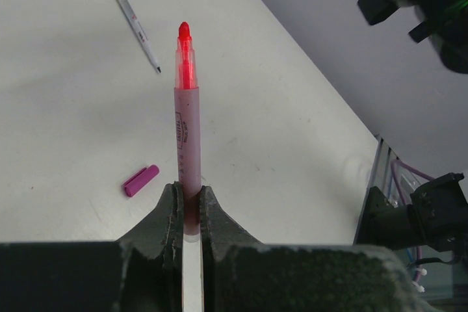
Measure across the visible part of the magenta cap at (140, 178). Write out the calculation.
Real size ≈ 4.1 cm
Edges: (124, 193), (155, 166)
Apparent size = √((155 - 124)² + (193 - 166)²) = 41 px
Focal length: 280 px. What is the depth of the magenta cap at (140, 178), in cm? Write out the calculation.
Distance = focal length × real size / apparent size = 280 × 4.1 / 41 = 28.0 cm
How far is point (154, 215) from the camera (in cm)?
10.3
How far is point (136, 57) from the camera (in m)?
0.344
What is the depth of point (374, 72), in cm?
61.8
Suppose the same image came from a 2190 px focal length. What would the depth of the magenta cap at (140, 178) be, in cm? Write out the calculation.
Distance = focal length × real size / apparent size = 2190 × 4.1 / 41 = 219.0 cm
